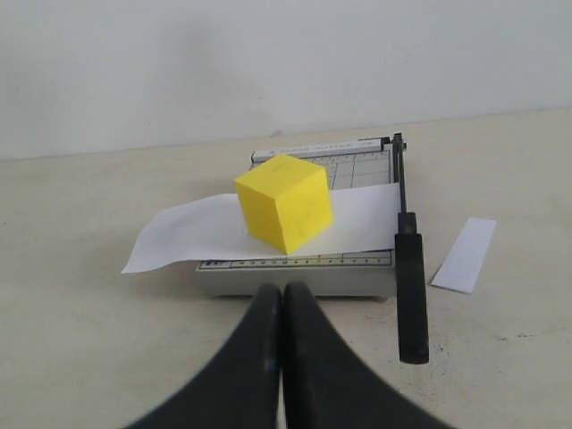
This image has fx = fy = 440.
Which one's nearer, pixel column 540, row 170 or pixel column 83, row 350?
pixel column 83, row 350
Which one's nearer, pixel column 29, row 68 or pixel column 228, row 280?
pixel column 228, row 280
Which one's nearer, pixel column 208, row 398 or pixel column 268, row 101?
pixel column 208, row 398
